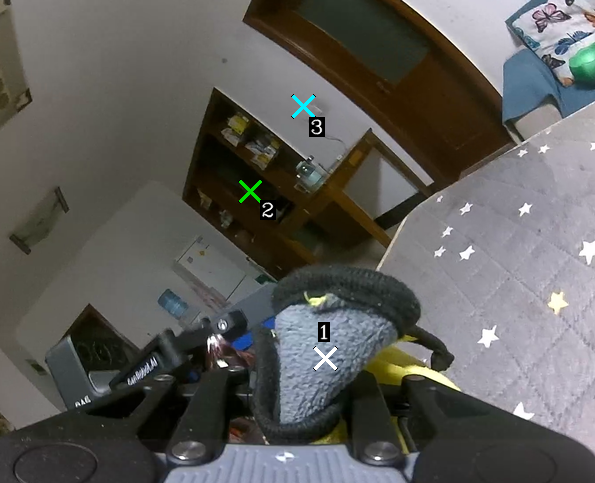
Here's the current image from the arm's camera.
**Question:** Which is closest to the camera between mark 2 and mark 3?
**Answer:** mark 3

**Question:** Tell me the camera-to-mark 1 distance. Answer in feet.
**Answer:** 0.2

